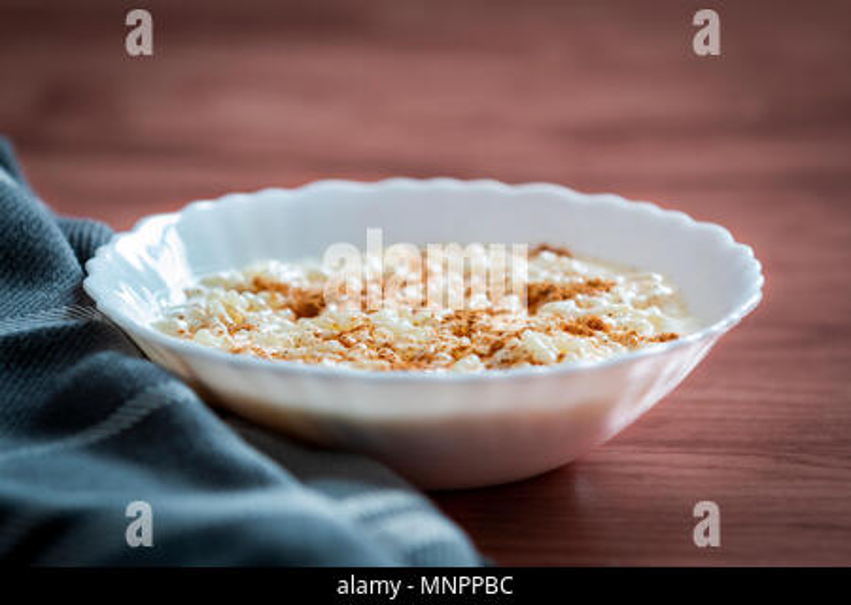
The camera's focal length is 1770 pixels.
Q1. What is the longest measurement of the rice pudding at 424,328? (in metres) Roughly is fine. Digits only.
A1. 0.13

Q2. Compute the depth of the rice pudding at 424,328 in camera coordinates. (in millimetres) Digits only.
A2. 431

